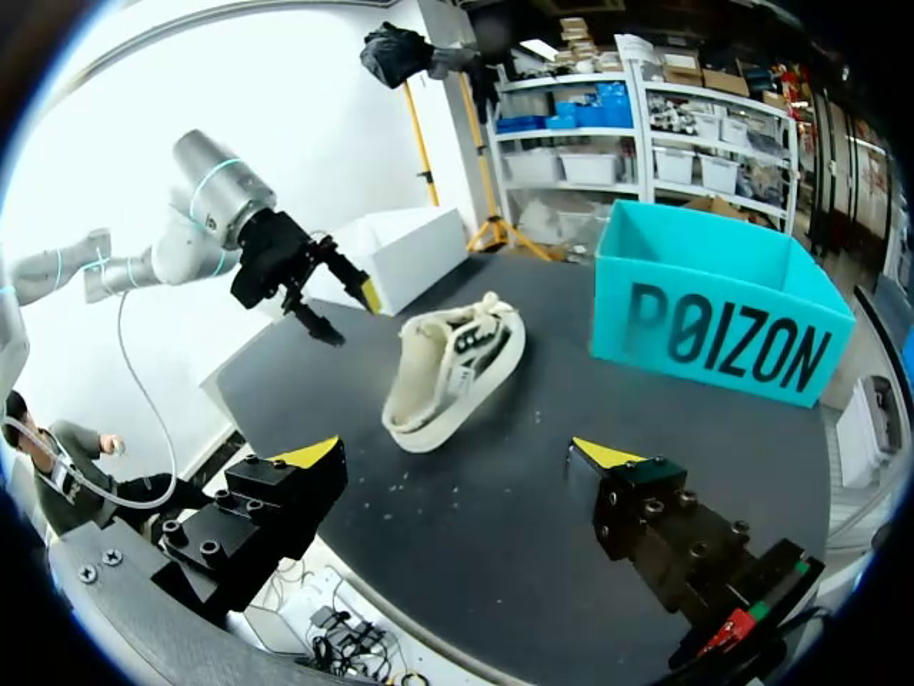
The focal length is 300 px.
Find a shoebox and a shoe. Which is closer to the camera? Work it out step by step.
Shoebox: at (714, 336), depth ≈ 26.5 cm
Shoe: at (450, 365), depth ≈ 34.5 cm
Depths: 26.5 < 34.5
Closer: shoebox
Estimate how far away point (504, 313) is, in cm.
42.6
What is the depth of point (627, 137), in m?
1.527
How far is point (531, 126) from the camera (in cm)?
180.3
